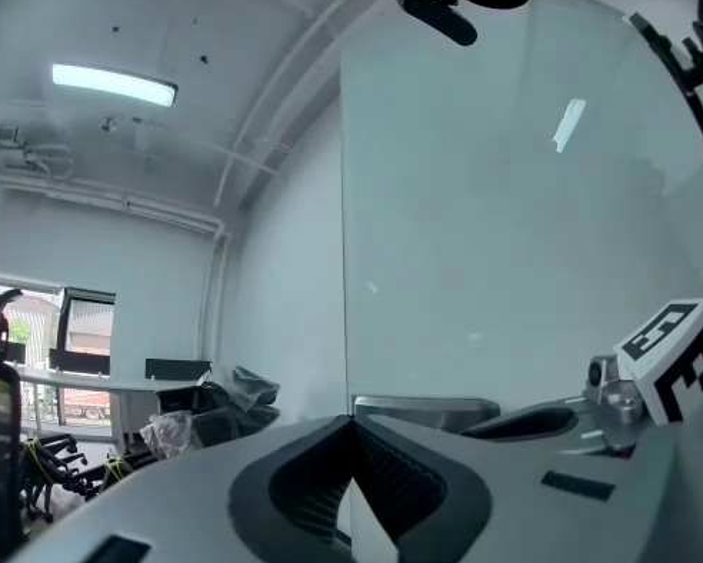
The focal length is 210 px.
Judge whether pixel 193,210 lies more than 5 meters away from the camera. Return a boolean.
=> false
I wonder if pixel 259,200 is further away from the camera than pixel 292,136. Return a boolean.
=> true
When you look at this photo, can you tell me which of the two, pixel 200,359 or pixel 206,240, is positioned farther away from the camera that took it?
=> pixel 206,240
